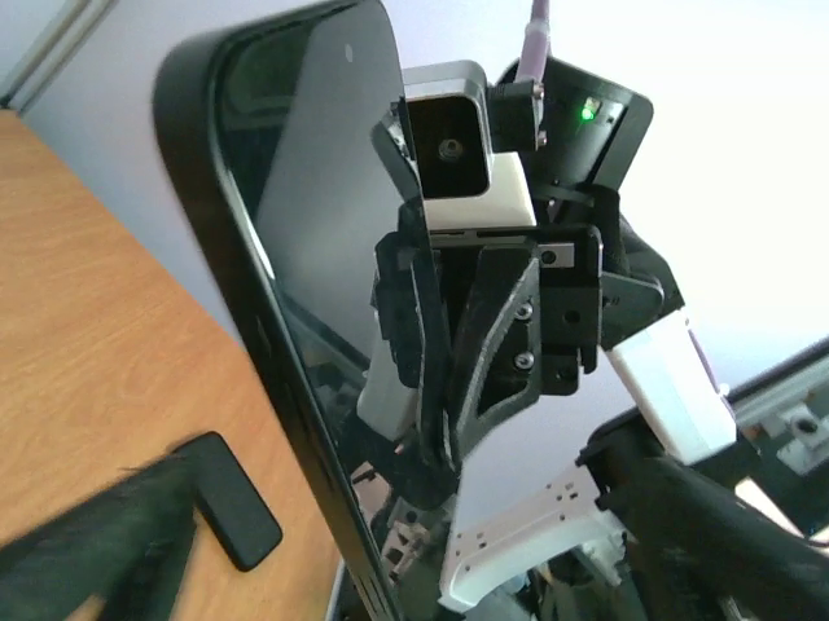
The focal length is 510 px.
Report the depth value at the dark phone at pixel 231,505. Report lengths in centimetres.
54.2 cm
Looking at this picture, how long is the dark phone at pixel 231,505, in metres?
0.148 m
